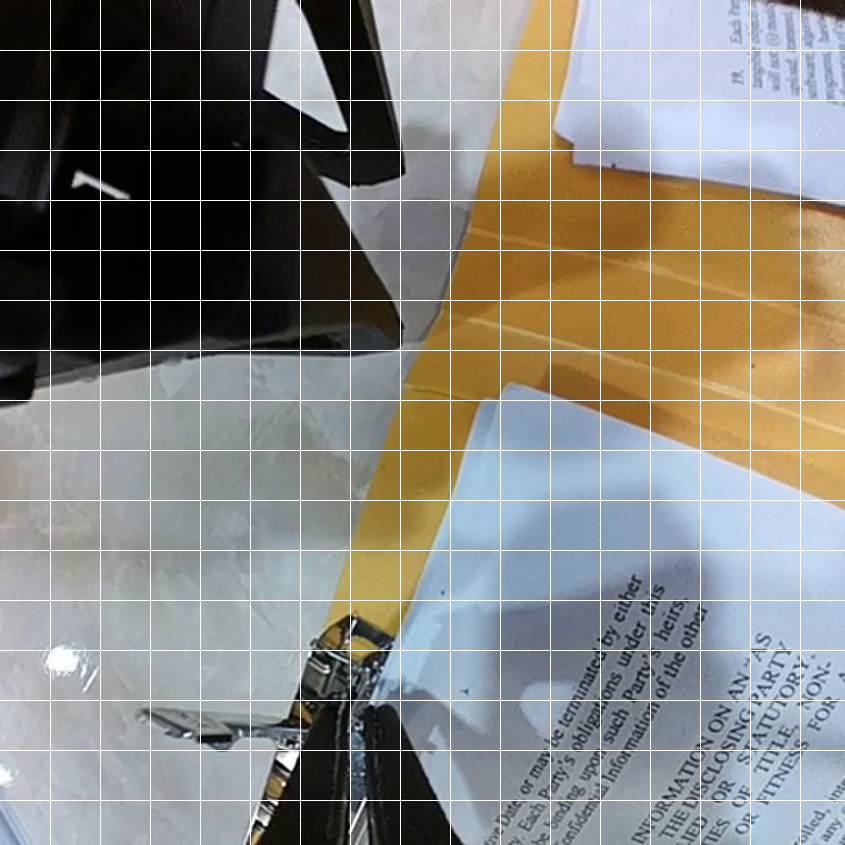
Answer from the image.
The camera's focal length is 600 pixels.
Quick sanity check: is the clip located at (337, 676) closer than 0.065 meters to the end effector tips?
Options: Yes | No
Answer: Yes
